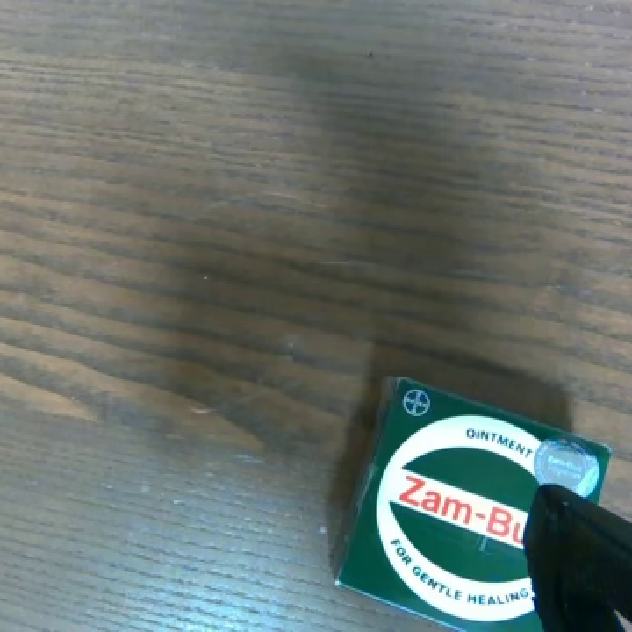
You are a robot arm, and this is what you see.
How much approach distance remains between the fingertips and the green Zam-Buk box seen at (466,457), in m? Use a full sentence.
Looking down the gripper's axis, the fingertips are behind the green Zam-Buk box seen at (466,457) by 0.057 m.

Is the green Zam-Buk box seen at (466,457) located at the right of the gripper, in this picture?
Yes

